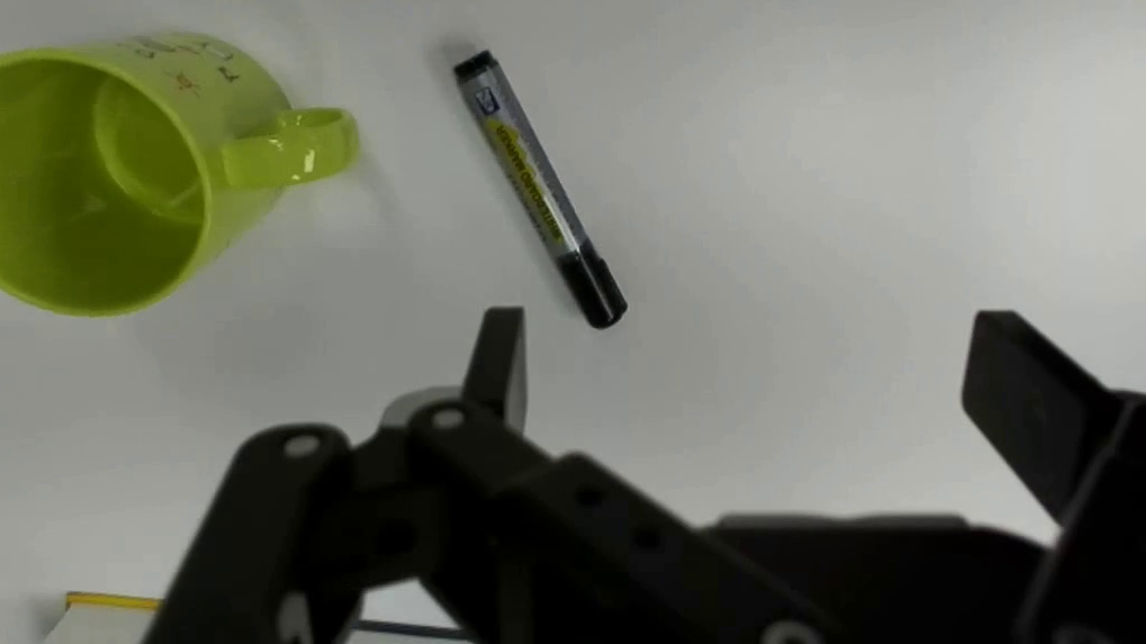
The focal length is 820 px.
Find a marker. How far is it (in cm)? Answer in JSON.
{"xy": [485, 85], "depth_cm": 32.7}
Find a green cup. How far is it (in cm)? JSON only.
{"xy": [115, 147], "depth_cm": 33.8}
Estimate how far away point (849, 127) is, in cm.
35.6
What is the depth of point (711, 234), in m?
0.37
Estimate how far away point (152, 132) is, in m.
0.34
